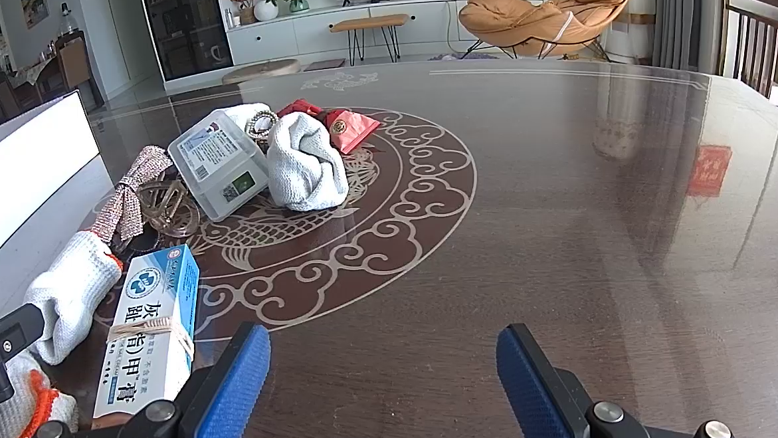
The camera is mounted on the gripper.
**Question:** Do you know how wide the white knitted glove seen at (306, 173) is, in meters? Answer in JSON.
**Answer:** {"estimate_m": 0.049}

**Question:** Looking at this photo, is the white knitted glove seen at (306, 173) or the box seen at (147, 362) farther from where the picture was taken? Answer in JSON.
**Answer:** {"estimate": "white knitted glove"}

